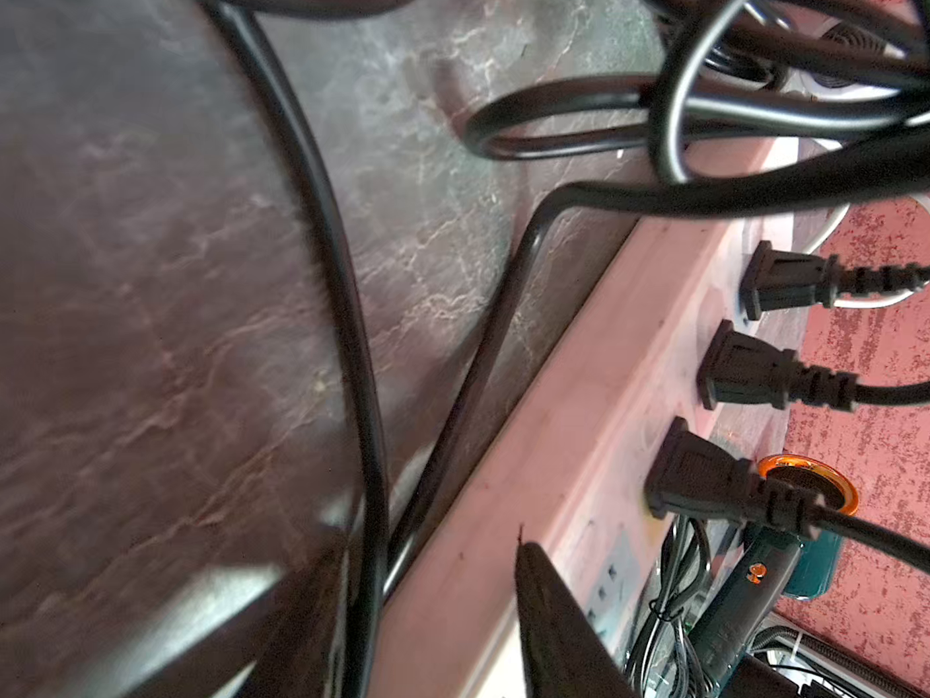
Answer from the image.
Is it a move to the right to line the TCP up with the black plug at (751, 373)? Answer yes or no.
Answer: yes
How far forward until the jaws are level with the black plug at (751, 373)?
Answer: 6.1 cm
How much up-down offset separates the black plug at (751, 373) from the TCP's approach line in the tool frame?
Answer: 0.6 cm up
